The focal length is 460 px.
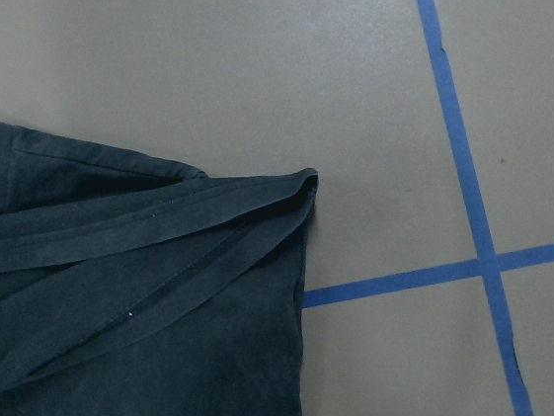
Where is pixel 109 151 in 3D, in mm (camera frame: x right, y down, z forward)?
(-108, -36, 292)

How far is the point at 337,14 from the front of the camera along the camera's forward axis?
282 mm

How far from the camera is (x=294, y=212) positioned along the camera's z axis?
0.885 feet

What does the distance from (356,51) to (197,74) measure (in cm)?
10.1

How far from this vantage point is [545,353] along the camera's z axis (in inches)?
10.19

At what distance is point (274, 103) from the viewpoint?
0.932ft

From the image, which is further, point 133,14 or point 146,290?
point 133,14

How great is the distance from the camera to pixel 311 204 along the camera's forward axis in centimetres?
27.3

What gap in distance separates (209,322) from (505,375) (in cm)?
17.0

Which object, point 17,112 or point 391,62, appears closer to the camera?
point 391,62

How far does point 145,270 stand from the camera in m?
0.272

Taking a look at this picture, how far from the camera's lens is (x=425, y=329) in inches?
10.52

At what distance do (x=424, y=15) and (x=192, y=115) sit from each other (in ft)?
0.508

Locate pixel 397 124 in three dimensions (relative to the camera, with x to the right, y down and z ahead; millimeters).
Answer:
(72, -50, 275)

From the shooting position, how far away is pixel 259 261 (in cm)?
27.1

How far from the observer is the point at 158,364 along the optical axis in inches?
10.49

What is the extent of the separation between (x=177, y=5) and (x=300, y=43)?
86 millimetres

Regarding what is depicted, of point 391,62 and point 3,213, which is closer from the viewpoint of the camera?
point 391,62

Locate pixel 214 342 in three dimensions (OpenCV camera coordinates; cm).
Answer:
(-3.6, 7.7, 26.3)

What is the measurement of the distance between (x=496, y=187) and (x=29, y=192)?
0.292 meters

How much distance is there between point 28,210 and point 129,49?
0.407 ft
